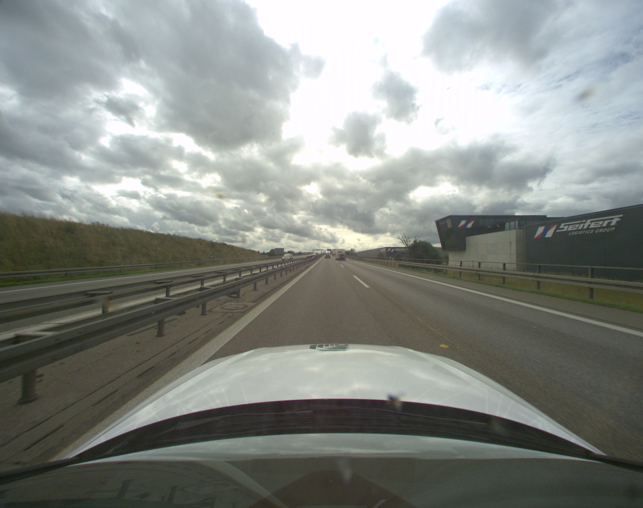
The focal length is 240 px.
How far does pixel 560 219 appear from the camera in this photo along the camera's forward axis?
63.8 m

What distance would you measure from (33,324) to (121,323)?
13.5 ft

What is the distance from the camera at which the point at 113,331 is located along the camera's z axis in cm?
315

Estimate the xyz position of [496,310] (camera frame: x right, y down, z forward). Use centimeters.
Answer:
(449, 150, 633)

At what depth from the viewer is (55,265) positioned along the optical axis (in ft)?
68.9

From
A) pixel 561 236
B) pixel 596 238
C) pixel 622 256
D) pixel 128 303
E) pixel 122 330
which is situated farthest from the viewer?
pixel 561 236

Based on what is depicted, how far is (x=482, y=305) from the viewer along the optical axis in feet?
22.7

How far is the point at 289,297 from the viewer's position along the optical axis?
8.38 meters

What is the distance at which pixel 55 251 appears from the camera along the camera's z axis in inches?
883

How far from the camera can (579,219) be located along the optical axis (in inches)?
2323

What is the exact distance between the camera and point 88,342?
2.82m

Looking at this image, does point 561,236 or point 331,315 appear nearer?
point 331,315

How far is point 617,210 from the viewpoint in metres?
51.2

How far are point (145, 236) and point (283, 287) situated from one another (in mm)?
39041

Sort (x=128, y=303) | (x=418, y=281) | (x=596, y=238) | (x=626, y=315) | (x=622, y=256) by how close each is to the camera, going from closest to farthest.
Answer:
(x=626, y=315), (x=128, y=303), (x=418, y=281), (x=622, y=256), (x=596, y=238)

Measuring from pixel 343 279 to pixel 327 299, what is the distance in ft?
20.4

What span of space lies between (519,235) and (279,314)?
9746cm

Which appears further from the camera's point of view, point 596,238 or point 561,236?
point 561,236

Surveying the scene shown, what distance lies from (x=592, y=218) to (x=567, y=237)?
7544mm

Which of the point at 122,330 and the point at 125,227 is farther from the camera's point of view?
the point at 125,227

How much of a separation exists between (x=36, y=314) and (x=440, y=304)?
8979mm

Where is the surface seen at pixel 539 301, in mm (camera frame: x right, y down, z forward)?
(6630, 1498, 7463)

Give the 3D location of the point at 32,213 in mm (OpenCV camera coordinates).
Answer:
(-31976, -4200, 26237)
